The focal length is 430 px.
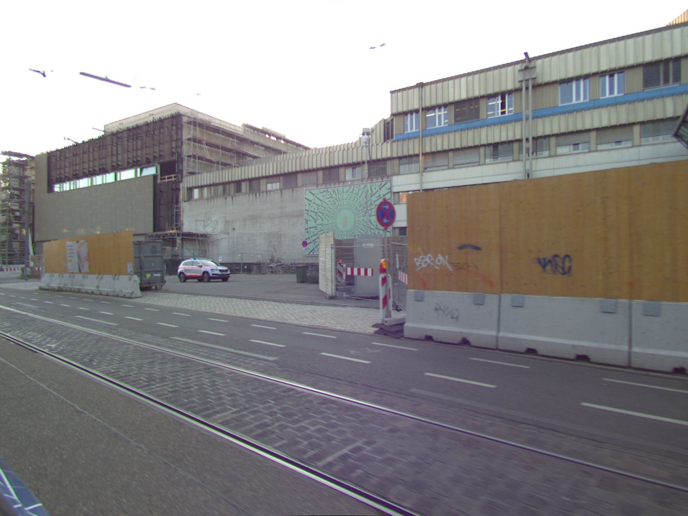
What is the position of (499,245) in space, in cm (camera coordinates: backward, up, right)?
(-793, 22, 285)

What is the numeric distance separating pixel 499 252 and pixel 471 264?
22.6 inches

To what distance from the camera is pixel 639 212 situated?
651 cm

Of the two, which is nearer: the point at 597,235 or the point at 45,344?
the point at 597,235

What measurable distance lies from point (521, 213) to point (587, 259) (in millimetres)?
1292

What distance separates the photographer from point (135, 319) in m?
12.2

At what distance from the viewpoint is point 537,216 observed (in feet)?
24.5

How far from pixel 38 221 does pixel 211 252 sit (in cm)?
4120

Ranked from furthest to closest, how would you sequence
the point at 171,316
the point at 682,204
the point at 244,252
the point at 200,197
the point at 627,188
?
the point at 200,197 > the point at 244,252 > the point at 171,316 > the point at 627,188 > the point at 682,204

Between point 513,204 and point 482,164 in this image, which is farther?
point 482,164

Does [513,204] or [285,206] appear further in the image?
[285,206]

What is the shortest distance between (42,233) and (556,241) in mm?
81660

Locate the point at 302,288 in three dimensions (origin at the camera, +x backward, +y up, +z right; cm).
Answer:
(-2194, -150, -210)

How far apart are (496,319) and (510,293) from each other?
534 millimetres

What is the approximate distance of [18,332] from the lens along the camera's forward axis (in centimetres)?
974

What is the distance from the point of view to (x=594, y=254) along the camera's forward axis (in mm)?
6937

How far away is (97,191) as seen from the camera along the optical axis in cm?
6091

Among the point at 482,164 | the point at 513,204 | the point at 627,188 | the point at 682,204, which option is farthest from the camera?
the point at 482,164

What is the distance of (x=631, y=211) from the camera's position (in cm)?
657

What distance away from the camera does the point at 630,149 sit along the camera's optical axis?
2854 cm

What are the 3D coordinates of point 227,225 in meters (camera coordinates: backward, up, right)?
(-47.82, 3.58, -13.03)

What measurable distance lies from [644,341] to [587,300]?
935 mm

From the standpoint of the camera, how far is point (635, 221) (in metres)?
6.56
